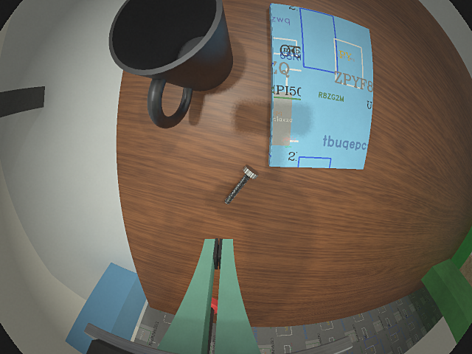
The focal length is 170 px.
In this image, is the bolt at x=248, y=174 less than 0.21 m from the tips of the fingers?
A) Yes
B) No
A
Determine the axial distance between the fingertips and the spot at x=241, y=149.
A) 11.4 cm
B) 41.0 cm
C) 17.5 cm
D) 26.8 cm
A
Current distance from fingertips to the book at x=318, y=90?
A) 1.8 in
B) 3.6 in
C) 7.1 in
C
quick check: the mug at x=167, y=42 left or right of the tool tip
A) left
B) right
A
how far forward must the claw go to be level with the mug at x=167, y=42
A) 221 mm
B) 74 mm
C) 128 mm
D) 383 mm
B
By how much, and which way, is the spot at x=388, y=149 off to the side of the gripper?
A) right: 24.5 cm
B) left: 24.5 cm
A
